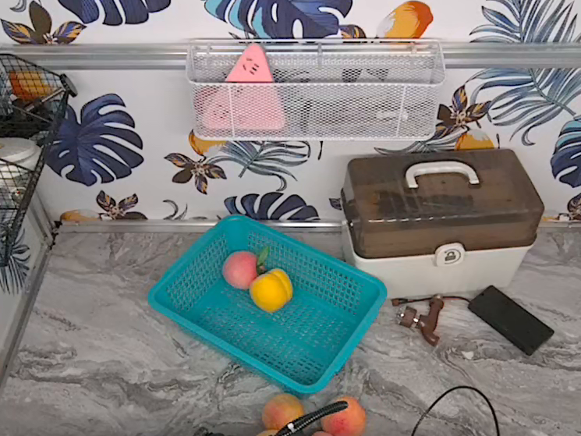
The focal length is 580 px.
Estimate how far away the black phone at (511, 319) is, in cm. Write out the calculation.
Opposite edges: (480, 294), (542, 344)
Actual span ≈ 14.1 cm
Span in pixels = √((542 − 480)² + (344 − 294)²) = 80 px
Distance from the camera = focal length × actual span ÷ span in pixels = 580 × 14.1 ÷ 80 = 102.2 cm
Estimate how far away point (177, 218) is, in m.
1.276
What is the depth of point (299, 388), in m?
0.887
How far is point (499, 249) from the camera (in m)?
1.020
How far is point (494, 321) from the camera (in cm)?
107.7
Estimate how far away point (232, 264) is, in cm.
109.9
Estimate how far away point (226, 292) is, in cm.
113.5
